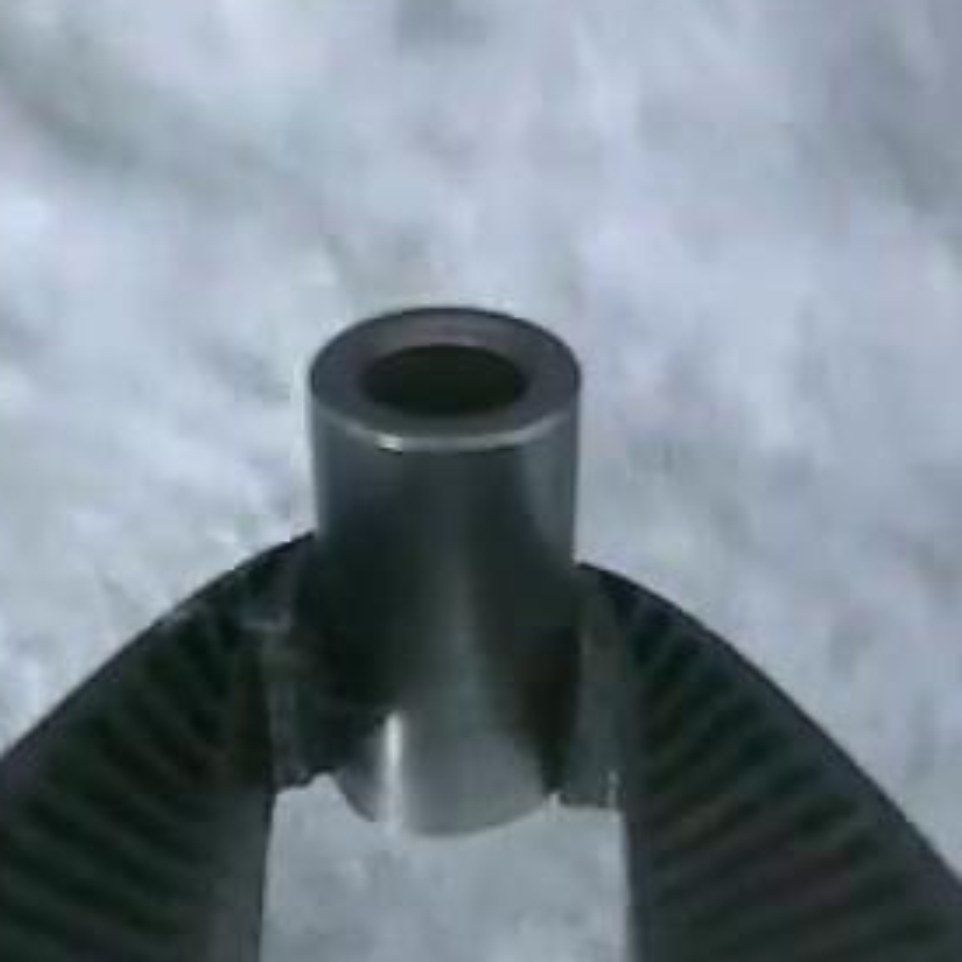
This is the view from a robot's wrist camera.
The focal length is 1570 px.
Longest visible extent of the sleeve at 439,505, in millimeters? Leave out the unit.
39
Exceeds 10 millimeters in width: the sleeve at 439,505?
Yes.
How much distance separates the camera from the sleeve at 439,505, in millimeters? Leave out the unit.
105
